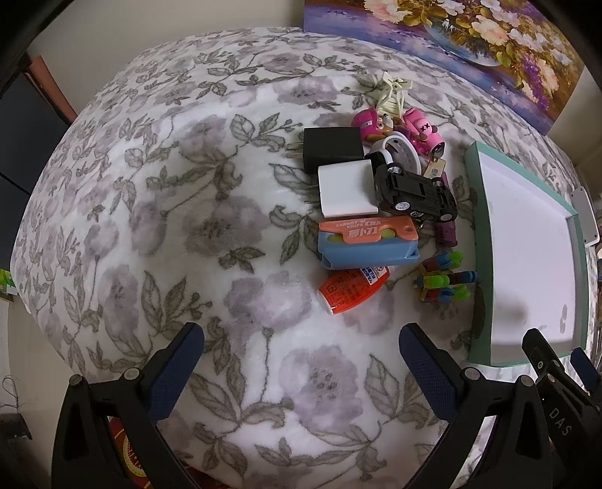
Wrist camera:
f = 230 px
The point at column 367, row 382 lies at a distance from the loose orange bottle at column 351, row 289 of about 3.0 in.
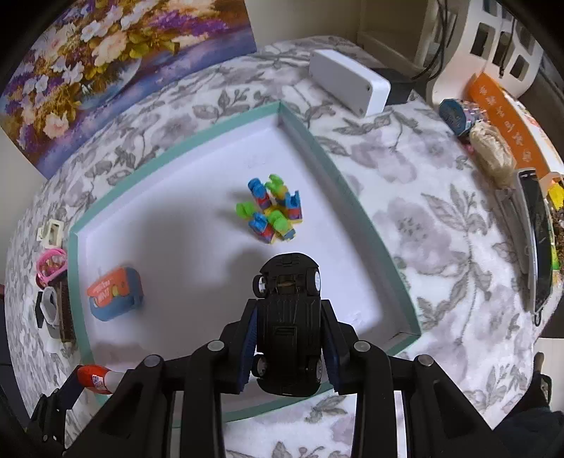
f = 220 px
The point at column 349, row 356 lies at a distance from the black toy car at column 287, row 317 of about 1.5 in.
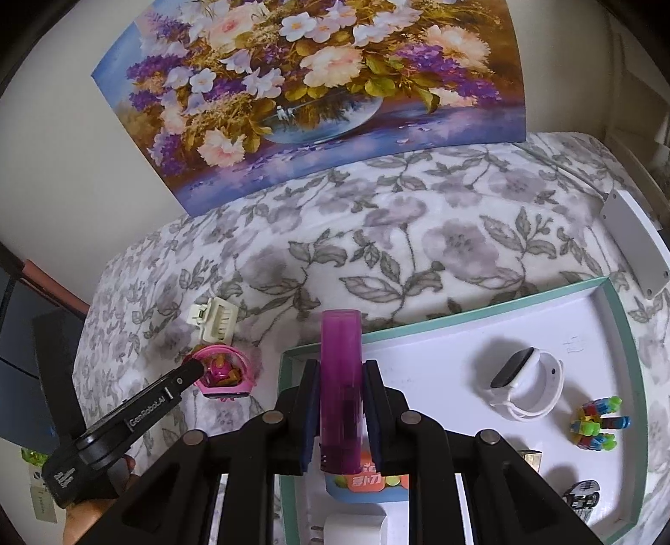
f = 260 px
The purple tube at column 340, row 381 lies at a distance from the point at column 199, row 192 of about 17.5 in.
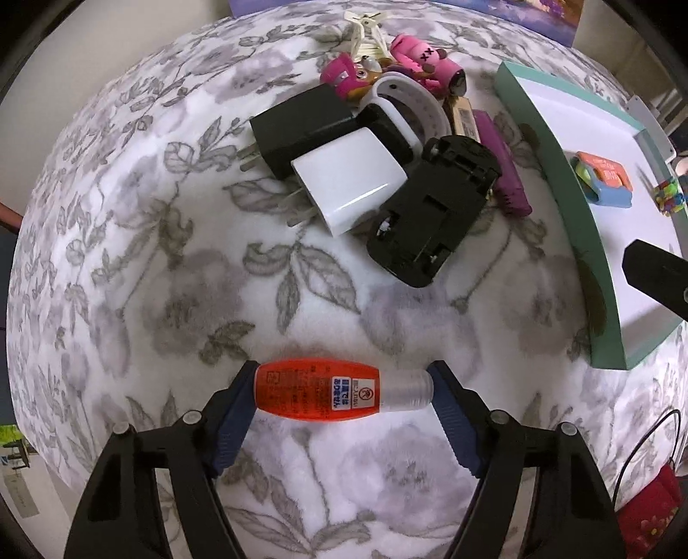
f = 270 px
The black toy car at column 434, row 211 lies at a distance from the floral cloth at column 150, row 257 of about 6.7 in.
